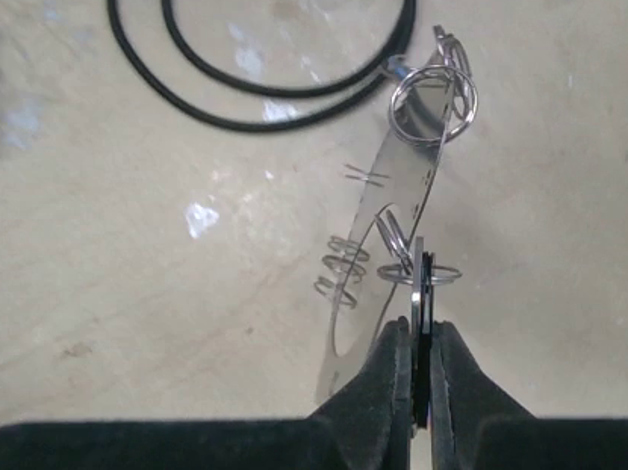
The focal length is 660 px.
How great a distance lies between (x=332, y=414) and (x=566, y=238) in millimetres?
275

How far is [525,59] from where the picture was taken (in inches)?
13.83

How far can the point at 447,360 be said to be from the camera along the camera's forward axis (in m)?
0.113

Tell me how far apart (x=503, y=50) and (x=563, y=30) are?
1.50 inches

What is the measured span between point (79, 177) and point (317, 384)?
163 mm

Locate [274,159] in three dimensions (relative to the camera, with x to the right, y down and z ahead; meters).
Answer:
(-0.019, -0.040, 0.356)

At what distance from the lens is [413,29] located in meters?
0.361

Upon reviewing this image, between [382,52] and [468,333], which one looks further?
[382,52]

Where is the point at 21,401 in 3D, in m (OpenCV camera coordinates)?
(-0.138, 0.080, 0.348)

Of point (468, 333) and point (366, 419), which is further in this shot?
point (468, 333)

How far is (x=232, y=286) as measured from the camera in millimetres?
346

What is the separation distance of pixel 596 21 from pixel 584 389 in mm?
206

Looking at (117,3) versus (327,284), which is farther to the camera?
(117,3)

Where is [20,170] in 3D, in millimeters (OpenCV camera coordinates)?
(-149, -34, 369)

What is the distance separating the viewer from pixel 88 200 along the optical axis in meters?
0.362

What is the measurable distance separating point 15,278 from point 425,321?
0.279 metres

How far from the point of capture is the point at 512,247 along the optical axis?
334 millimetres

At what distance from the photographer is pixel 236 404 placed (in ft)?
1.103

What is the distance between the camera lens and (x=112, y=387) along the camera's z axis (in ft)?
1.130

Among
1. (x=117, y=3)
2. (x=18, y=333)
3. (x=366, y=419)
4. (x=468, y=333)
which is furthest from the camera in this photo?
(x=117, y=3)

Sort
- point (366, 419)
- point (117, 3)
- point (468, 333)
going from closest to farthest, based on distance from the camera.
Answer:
point (366, 419) < point (468, 333) < point (117, 3)

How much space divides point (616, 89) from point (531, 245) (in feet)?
0.339

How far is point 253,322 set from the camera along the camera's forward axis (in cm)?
34.2
